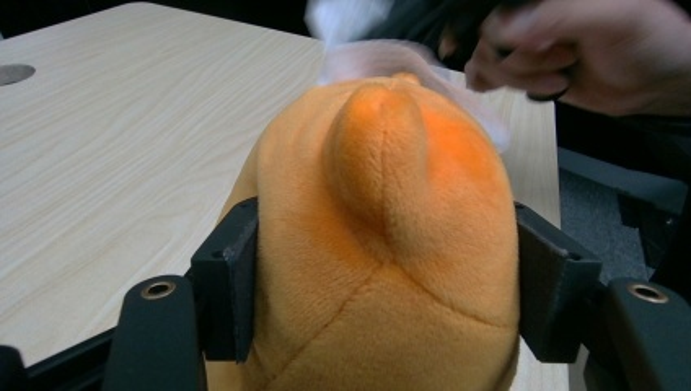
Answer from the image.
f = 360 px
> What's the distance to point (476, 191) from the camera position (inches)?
Roughly 2.8 inches from the viewpoint.
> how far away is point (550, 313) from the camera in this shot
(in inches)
The depth is 2.7 inches.
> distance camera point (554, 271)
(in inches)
Approximately 2.7 inches.
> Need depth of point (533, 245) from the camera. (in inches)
That's 3.0 inches.
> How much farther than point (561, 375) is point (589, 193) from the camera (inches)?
Estimated 45.1 inches.
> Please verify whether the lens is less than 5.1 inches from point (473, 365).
Yes
